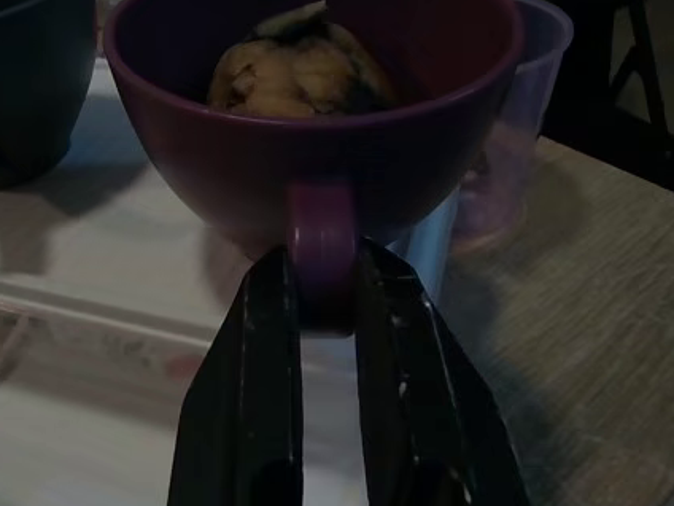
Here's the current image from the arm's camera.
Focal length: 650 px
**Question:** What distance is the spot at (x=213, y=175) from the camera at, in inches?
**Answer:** The camera is 4.6 in from the spot at (x=213, y=175).

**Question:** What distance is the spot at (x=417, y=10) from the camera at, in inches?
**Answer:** The camera is 6.8 in from the spot at (x=417, y=10).

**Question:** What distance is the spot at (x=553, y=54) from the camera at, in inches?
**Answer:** The camera is 10.5 in from the spot at (x=553, y=54).

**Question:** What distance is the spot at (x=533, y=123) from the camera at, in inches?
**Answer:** The camera is 11.3 in from the spot at (x=533, y=123).

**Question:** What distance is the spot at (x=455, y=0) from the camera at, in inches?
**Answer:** The camera is 6.4 in from the spot at (x=455, y=0).

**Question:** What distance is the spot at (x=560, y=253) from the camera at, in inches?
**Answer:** The camera is 12.6 in from the spot at (x=560, y=253).

